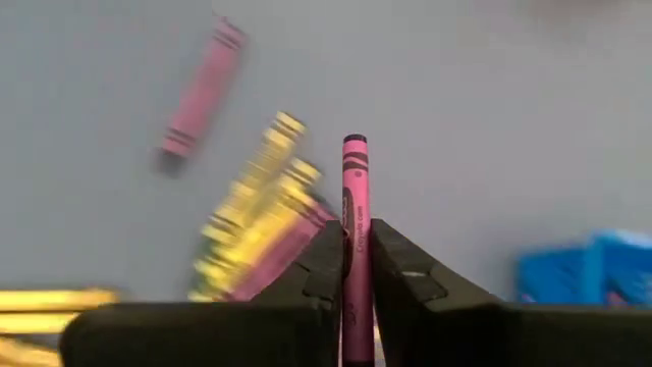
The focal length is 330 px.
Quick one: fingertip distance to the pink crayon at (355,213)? approximately 1.5 centimetres
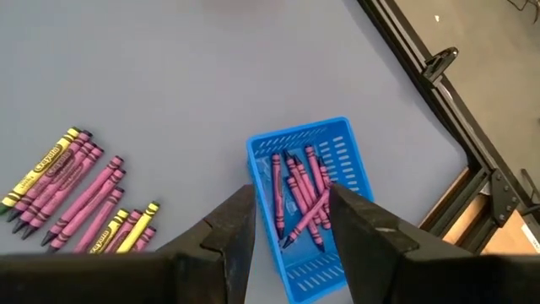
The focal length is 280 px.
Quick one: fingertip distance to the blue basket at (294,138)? approximately 17.4 centimetres
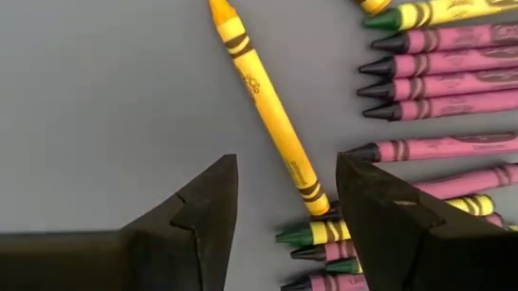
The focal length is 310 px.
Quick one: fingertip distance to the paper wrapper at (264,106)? approximately 2.4 centimetres
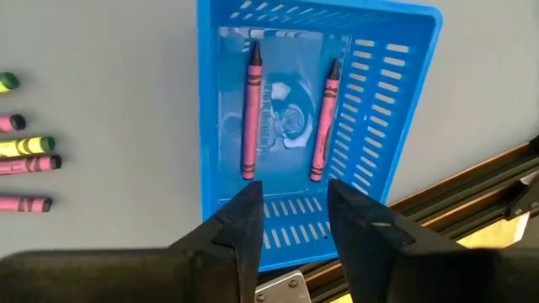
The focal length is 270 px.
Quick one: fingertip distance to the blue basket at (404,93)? approximately 8.8 centimetres
